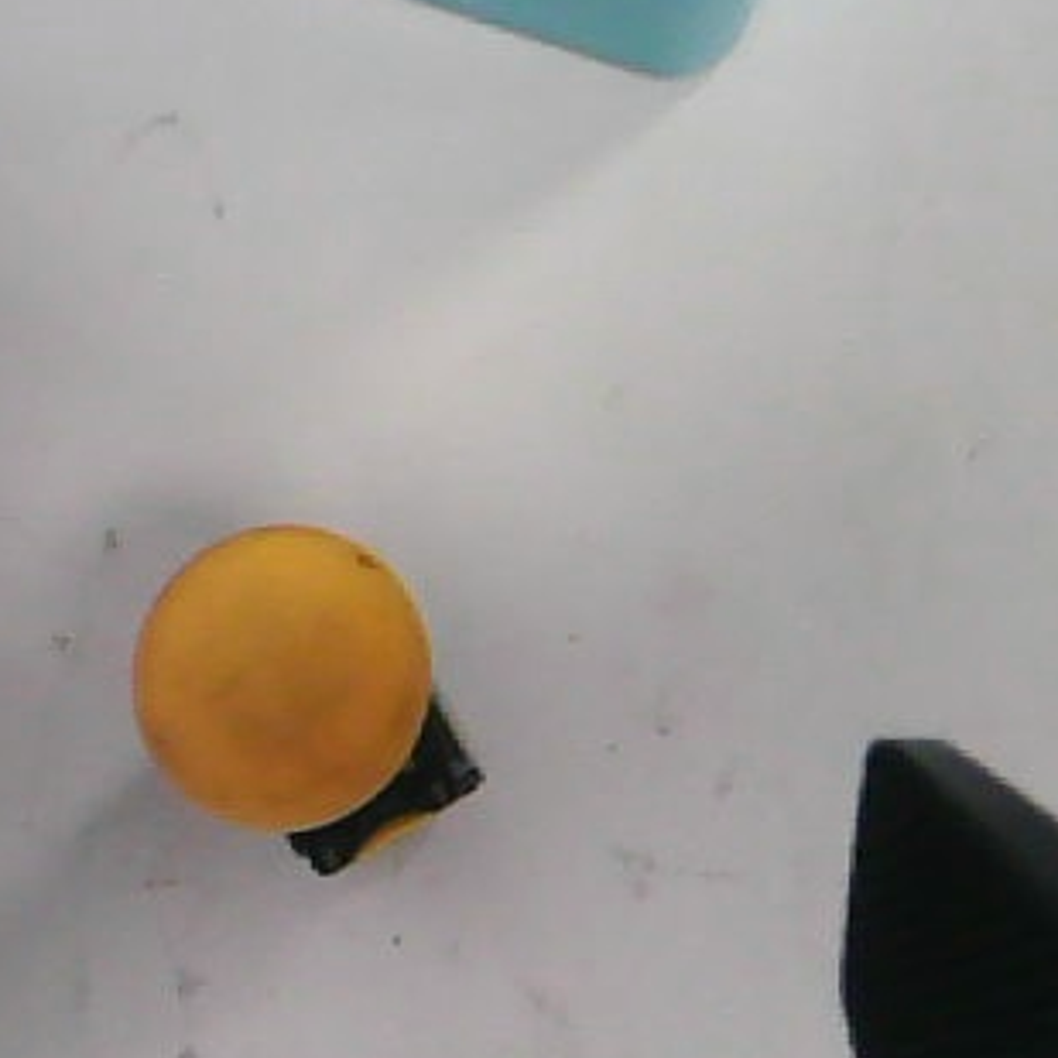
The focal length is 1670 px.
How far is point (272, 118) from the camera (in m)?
0.321
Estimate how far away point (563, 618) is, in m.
0.288
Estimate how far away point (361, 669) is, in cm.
22.2
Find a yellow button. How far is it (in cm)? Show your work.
Position in the image: (285, 665)
Endpoints: (216, 812), (350, 543)
Span in the image = sqrt((350 - 216)^2 + (812 - 543)^2) = 301 px
Real span ≈ 4.0 cm
Distance = focal length * real span / span in the image = 1670 * 4.0 / 301 = 22.2 cm
